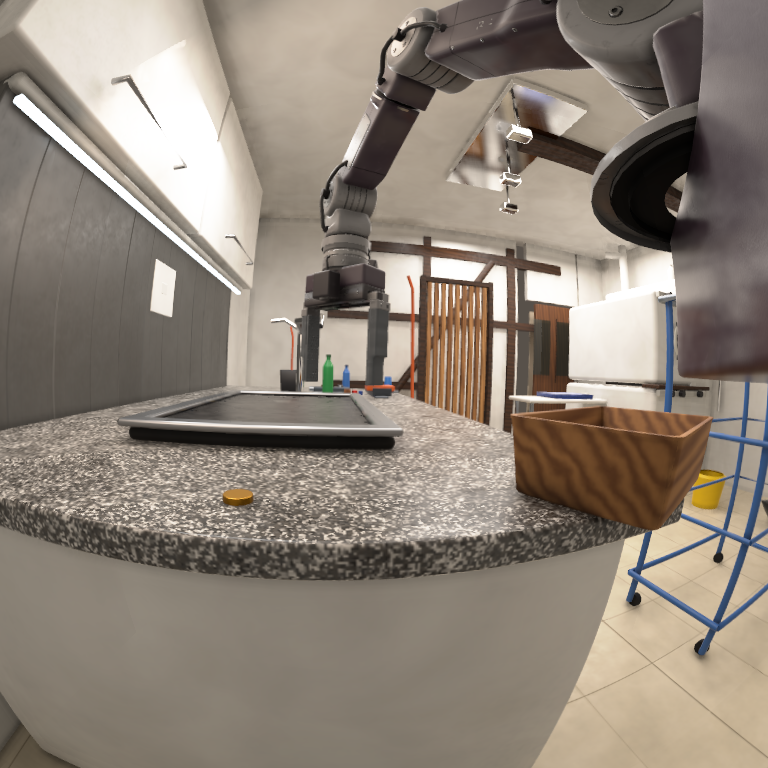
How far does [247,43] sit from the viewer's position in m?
1.38

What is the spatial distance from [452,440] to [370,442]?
0.837 ft

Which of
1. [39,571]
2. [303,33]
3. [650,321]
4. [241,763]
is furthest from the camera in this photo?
[650,321]

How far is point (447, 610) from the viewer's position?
1.399 feet

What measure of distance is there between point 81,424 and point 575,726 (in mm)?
1787

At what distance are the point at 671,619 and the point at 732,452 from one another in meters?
2.91

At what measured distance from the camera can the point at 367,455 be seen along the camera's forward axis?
757 mm

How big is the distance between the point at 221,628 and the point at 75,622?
0.28 meters

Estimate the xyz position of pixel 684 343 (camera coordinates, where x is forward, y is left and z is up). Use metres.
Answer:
(0.134, -0.144, 0.019)

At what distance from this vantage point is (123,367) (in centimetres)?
130.5

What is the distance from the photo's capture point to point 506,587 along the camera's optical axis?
0.44 meters

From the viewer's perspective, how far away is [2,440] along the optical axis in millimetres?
513

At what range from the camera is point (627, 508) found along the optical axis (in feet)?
1.18

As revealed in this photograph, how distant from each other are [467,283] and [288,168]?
2233 mm

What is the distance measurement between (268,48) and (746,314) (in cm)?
253.9

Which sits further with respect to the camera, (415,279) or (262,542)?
(415,279)

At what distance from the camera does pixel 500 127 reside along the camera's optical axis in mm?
2171

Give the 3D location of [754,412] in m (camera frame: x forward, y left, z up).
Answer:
(2.388, -3.813, -0.293)

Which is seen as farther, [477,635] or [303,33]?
[303,33]

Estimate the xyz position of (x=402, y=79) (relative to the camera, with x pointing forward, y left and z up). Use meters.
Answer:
(0.314, -0.021, 0.344)

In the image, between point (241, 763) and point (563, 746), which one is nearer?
point (241, 763)

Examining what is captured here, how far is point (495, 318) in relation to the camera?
15.445 feet

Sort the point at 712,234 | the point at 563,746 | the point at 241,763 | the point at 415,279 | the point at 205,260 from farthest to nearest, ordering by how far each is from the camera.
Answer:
1. the point at 415,279
2. the point at 205,260
3. the point at 563,746
4. the point at 241,763
5. the point at 712,234
